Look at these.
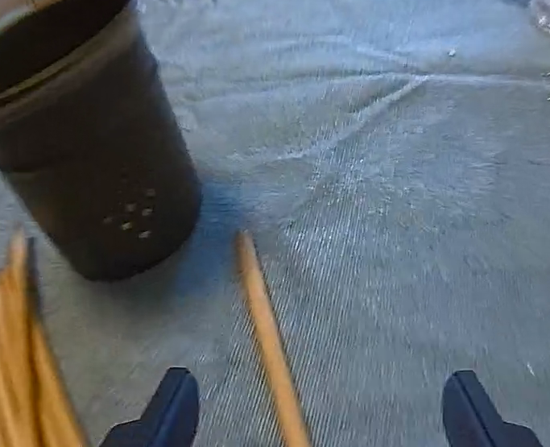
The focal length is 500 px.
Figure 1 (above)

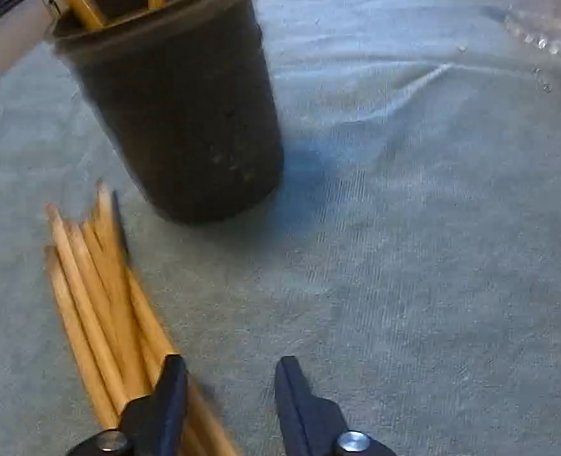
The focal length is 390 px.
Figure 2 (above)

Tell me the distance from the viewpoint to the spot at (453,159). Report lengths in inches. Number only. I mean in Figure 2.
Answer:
6.9
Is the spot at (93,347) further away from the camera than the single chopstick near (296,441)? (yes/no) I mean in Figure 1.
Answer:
Yes
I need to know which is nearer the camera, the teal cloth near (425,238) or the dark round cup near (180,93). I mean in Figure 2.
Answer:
dark round cup
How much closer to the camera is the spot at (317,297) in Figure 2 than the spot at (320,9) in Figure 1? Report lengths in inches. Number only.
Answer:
7.8
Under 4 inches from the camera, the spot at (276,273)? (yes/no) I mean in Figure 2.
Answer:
No
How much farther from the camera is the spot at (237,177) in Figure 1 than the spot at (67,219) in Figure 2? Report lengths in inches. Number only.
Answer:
1.7
